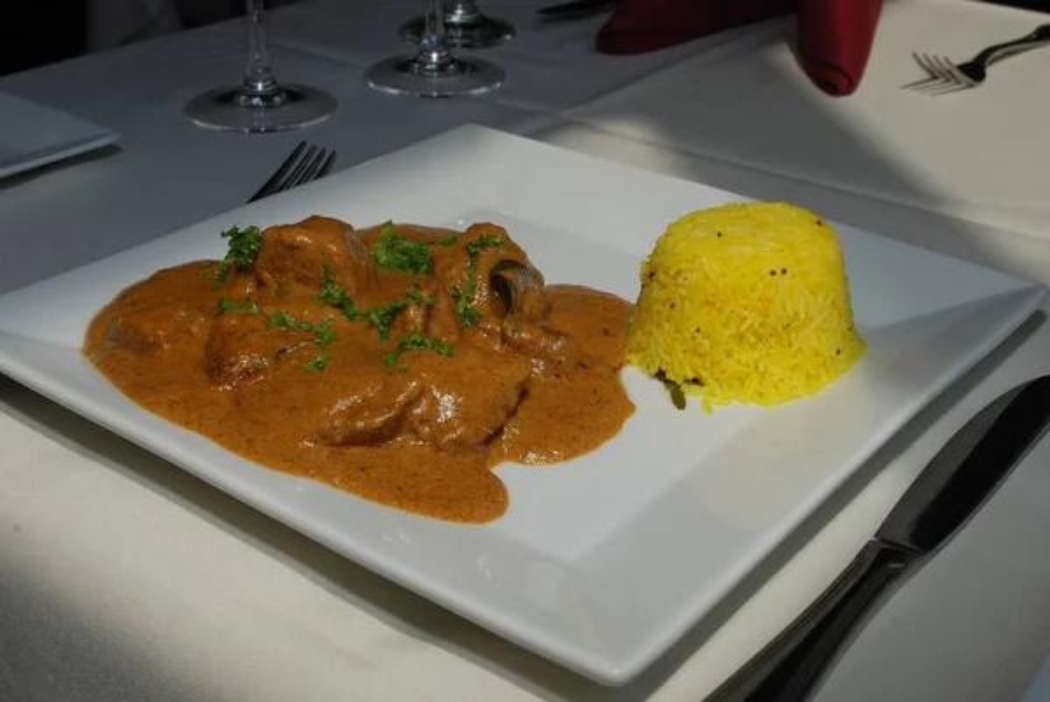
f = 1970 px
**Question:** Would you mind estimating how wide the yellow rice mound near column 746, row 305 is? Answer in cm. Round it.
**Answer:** The breadth of the yellow rice mound near column 746, row 305 is about 7 centimeters.

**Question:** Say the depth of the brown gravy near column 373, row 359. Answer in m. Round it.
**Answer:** The camera sees the brown gravy near column 373, row 359 at a depth of 0.62 meters.

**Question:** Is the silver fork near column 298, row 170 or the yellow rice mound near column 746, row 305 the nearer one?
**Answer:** The nearer to the camera, of the silver fork near column 298, row 170 and the yellow rice mound near column 746, row 305, is the yellow rice mound.

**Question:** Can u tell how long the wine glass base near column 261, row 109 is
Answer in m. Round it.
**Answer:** Lengthwise, the wine glass base near column 261, row 109 comes in at around 0.07 meters.

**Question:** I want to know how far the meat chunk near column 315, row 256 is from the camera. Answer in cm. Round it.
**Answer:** From the viewpoint of this photo, the meat chunk near column 315, row 256 is 64 centimeters away.

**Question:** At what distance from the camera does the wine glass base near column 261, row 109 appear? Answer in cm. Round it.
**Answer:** The depth of the wine glass base near column 261, row 109 is 90 centimeters.

